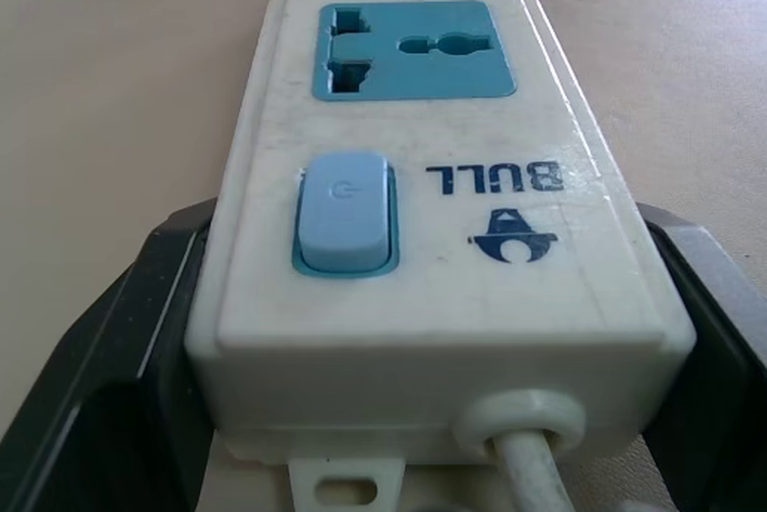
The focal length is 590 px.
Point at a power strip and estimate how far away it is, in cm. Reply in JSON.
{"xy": [433, 279], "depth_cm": 6.8}
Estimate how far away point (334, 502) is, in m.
0.08
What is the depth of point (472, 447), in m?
0.07
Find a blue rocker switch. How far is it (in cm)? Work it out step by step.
Pixel: (344, 193)
Endpoints: (300, 212), (389, 212)
Size in the image = 389 − 300 = 89 px
Real size ≈ 1.1 cm
Distance = focal length × real size ÷ size in the image = 590 × 1.1 ÷ 89 = 7.3 cm
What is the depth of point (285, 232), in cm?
7.3
